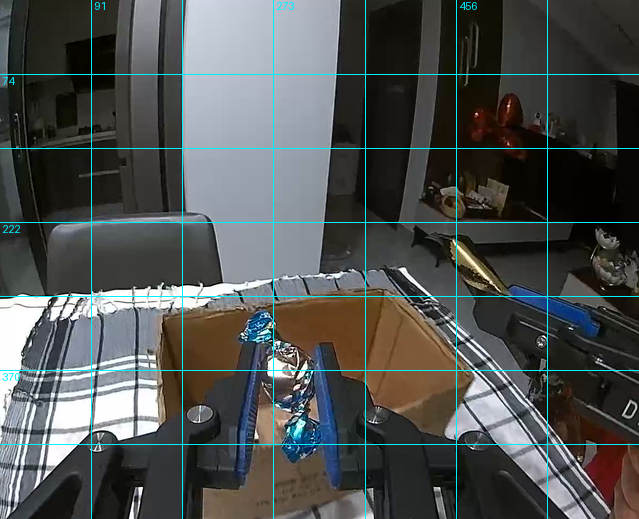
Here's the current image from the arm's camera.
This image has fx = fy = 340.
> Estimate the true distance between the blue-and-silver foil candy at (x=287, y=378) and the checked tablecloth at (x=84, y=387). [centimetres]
approximately 38.1 cm
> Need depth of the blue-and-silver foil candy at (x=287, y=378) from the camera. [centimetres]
approximately 12.0 cm
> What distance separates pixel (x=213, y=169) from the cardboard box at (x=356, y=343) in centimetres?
approximately 105.7 cm
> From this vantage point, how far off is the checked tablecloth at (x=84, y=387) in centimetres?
approximately 33.3 cm
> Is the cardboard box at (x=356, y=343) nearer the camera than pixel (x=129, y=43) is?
yes
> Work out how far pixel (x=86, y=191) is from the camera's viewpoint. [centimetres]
approximately 265.4 cm
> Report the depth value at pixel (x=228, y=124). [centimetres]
approximately 115.3 cm
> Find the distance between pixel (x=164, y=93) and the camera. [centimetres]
approximately 101.6 cm
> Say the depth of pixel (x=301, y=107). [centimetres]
approximately 121.1 cm
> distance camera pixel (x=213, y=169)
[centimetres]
approximately 121.5 cm
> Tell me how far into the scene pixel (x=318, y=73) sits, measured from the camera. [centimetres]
approximately 116.4 cm
